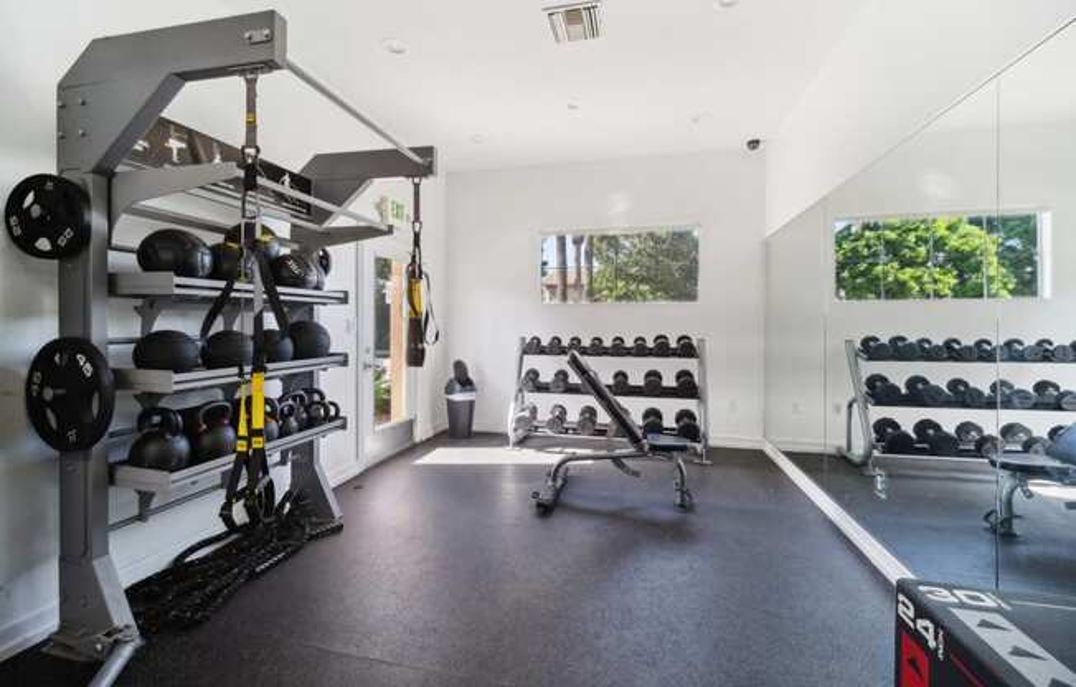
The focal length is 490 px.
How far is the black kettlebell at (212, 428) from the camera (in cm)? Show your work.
Opposite edges: (215, 402), (215, 459)
Actual size ≈ 25.1 cm
Apparent size = 459 - 402 = 57 px
Distance = focal length · actual size / apparent size = 490 · 25.1 / 57 = 215.8 cm
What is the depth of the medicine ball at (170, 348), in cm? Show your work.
Opposite edges: (132, 351), (200, 358)
Actual size ≈ 27.8 cm
Apparent size = √((200 - 132)² + (358 - 351)²) = 68 px
Distance = focal length · actual size / apparent size = 490 · 27.8 / 68 = 200.3 cm
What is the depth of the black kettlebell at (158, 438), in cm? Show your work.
Opposite edges: (158, 406), (158, 470)
Actual size ≈ 25.9 cm
Apparent size = 470 - 406 = 64 px
Distance = focal length · actual size / apparent size = 490 · 25.9 / 64 = 198.3 cm
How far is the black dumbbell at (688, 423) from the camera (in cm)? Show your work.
Opposite edges: (688, 409), (688, 440)
Actual size ≈ 26.8 cm
Apparent size = 440 - 409 = 31 px
Distance = focal length · actual size / apparent size = 490 · 26.8 / 31 = 423.6 cm
